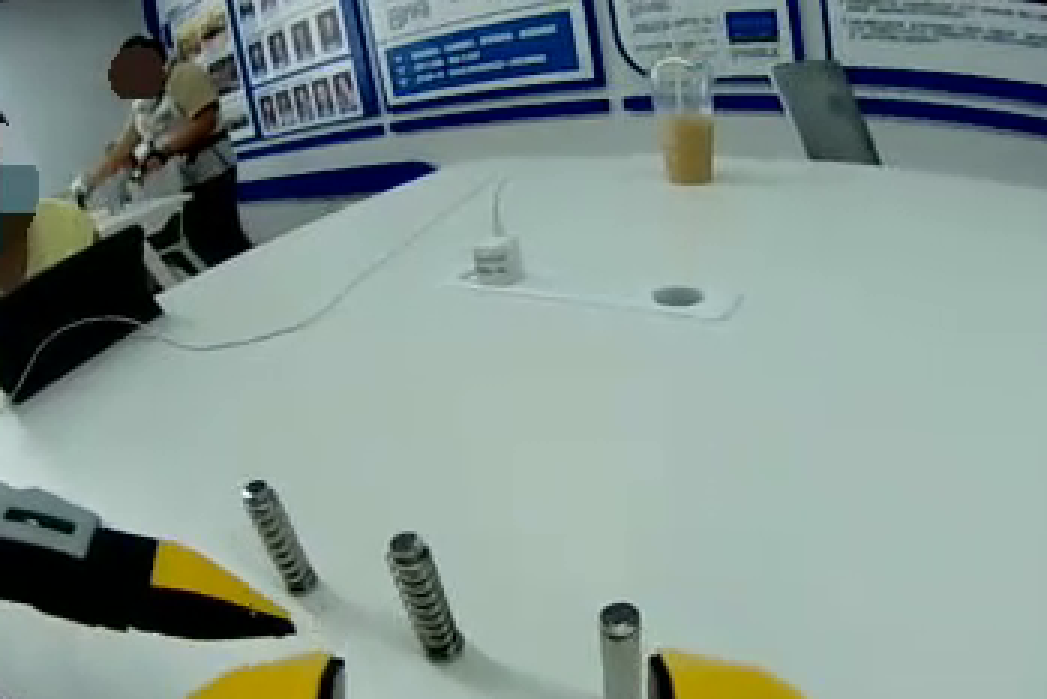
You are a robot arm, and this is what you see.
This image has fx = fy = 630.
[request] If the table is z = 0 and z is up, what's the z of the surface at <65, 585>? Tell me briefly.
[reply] Its height is 8.9 cm.
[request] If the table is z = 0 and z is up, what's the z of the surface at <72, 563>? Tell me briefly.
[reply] It's 9.4 cm up.
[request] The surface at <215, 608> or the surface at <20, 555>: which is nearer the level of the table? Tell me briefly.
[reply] It's the surface at <215, 608>.
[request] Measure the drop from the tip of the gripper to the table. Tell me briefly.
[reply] The drop is 8.4 cm.
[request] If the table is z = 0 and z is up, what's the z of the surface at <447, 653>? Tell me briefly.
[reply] It's 0.0 cm up.
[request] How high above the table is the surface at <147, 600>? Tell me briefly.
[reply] Its height is 7.8 cm.
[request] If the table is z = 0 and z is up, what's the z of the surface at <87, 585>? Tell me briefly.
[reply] Its height is 8.7 cm.
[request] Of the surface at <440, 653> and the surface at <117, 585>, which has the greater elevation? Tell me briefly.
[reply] The surface at <117, 585> is higher.
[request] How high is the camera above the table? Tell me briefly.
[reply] It's 19.6 cm up.
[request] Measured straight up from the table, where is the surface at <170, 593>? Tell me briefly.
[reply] Its height is 7.9 cm.
